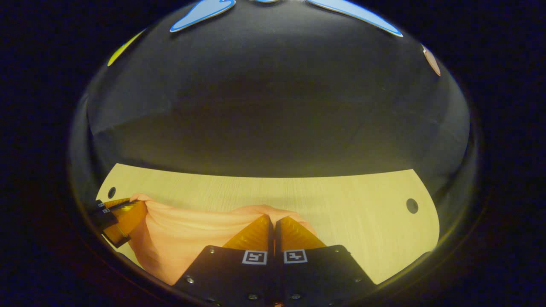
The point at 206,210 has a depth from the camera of 228 millimetres.
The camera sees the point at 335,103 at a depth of 182 millimetres.
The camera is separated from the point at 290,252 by 63 millimetres.
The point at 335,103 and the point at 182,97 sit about 238 millimetres from each other.
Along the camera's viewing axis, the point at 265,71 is 143 millimetres out.
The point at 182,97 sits 159 millimetres from the camera.
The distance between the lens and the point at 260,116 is 199 millimetres.
